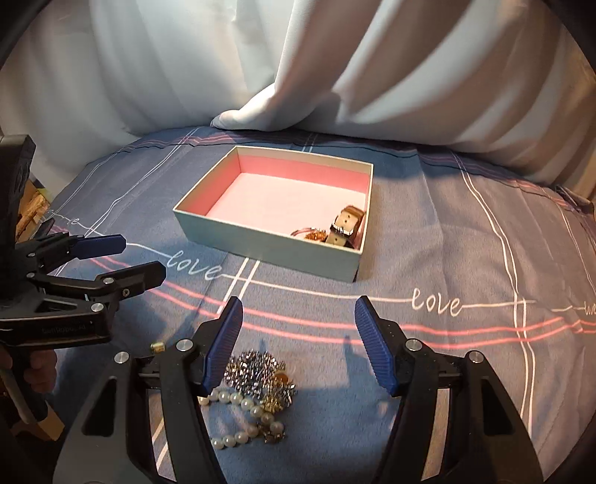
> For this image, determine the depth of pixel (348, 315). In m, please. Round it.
It's roughly 0.19 m from the lens.
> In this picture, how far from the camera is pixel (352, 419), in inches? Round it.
Roughly 5 in.
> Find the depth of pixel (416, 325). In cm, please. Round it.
Roughly 17 cm from the viewpoint.
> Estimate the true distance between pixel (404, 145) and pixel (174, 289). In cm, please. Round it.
Looks like 44 cm.
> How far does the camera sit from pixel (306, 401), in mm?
Close to 138 mm.
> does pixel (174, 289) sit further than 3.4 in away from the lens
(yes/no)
yes
